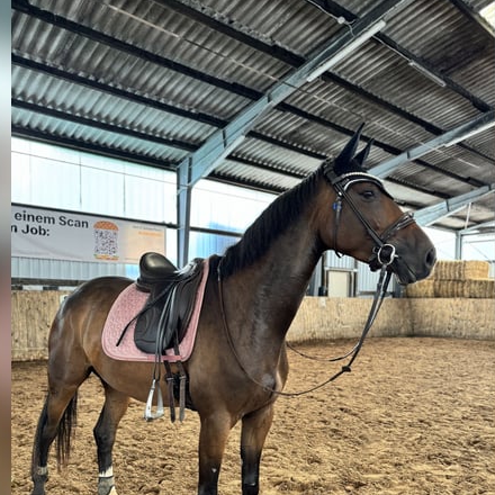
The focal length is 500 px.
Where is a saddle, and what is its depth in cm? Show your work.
Pixel: (165, 324)
Opposite edges: (159, 416), (165, 259)
Span in the image = √((165 − 159)² + (416 − 259)²) = 157 px
True span ≈ 79.0 cm
Distance = focal length × true span ÷ span in the image = 500 × 79.0 ÷ 157 = 251.6 cm
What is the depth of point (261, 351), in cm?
226.6
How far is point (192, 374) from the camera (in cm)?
231.2
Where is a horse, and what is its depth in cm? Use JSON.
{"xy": [230, 341], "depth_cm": 228.7}
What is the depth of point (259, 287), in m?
2.298
